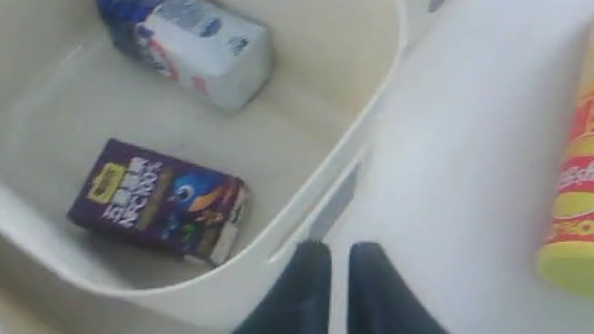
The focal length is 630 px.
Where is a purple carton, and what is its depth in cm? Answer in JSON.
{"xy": [142, 197], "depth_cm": 34.8}
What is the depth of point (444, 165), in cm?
39.3
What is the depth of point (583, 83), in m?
0.373
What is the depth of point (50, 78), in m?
0.411
